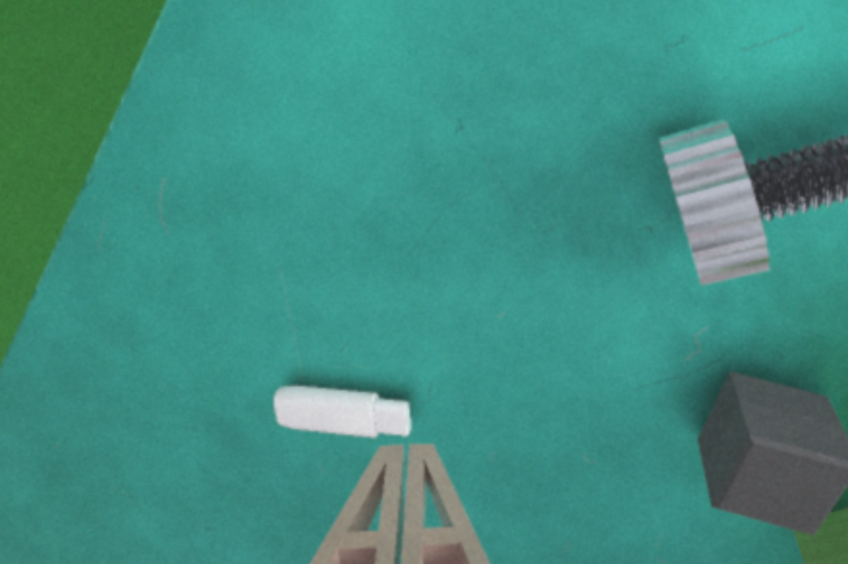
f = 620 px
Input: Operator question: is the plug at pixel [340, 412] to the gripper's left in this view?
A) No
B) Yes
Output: B)
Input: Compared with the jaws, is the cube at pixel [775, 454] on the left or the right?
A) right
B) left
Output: A)
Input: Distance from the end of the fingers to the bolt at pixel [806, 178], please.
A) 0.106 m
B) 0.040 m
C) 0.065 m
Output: A)
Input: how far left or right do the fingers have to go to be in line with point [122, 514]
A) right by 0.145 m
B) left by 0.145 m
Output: B)
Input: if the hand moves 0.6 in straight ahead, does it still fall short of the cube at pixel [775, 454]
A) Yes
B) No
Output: A)
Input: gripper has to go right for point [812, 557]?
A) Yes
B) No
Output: A)
